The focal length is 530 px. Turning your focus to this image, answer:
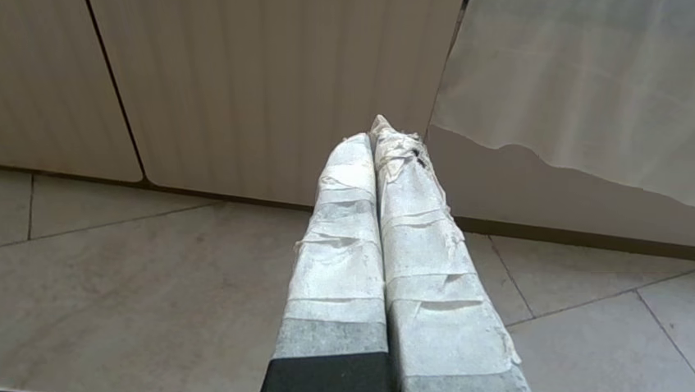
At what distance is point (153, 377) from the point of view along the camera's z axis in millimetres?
715

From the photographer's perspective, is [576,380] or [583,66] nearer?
[583,66]

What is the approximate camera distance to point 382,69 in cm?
62.7

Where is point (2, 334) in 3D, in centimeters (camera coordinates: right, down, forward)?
(-48.8, 19.6, 73.2)

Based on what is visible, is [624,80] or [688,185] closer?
[624,80]

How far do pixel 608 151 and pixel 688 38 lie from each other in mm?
179

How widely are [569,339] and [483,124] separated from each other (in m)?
0.38

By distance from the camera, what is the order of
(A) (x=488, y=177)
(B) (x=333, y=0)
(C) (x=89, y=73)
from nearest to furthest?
(B) (x=333, y=0) < (C) (x=89, y=73) < (A) (x=488, y=177)

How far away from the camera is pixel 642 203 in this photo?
0.80 meters

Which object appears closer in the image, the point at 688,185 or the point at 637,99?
the point at 637,99

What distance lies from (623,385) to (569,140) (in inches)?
15.03

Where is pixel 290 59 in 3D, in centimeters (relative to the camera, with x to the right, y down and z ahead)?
(-6.8, -16.4, 62.8)

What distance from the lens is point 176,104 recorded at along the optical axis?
70.5cm

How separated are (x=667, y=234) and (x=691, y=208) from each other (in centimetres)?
7.5

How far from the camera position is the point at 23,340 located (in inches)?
28.72

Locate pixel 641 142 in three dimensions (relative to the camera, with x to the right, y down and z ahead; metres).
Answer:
(0.383, -0.070, 0.691)

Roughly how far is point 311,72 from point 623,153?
1.404 feet

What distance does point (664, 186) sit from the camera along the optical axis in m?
0.76

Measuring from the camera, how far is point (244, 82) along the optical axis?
66.4 cm

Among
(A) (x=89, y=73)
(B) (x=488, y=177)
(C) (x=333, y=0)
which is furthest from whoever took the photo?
(B) (x=488, y=177)

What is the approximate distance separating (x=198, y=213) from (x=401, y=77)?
0.44m

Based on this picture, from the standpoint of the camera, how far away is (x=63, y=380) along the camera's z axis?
2.298ft

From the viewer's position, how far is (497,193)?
81.7 centimetres
